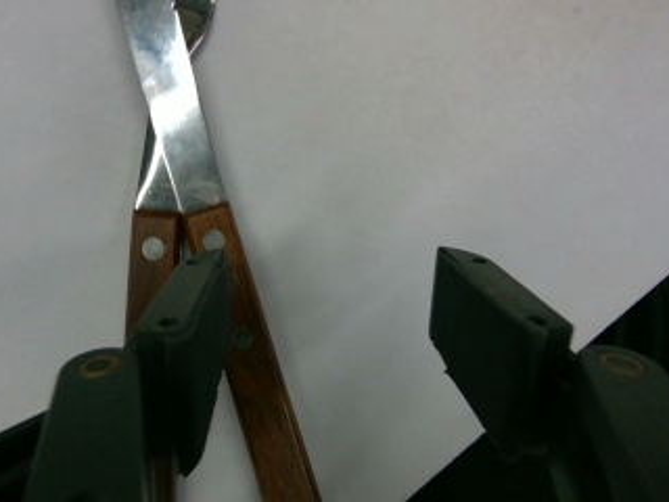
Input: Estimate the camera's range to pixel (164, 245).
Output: About 0.116 m
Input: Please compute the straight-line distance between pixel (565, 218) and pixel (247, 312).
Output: About 0.105 m
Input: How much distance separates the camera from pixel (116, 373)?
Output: About 0.061 m
